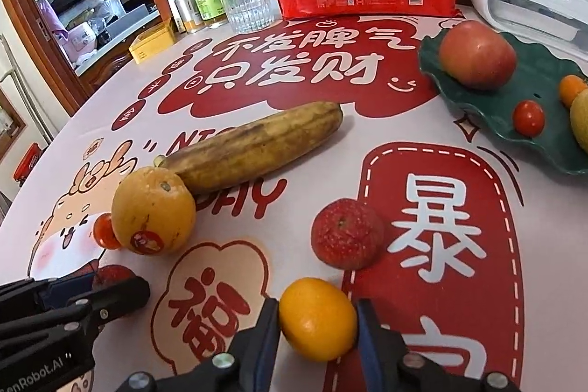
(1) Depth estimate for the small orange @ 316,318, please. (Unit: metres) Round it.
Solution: 0.10 metres
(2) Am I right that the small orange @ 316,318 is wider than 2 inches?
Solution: No
